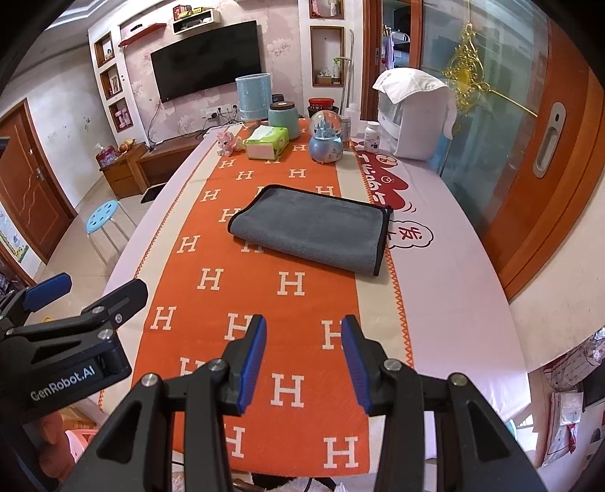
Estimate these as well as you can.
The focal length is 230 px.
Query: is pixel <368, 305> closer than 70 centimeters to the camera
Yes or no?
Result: Yes
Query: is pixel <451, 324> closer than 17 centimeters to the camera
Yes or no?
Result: No
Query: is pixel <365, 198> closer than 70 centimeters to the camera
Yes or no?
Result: Yes
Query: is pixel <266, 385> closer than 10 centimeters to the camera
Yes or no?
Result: No
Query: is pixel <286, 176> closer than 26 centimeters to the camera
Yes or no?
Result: No
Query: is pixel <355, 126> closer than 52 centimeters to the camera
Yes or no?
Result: No
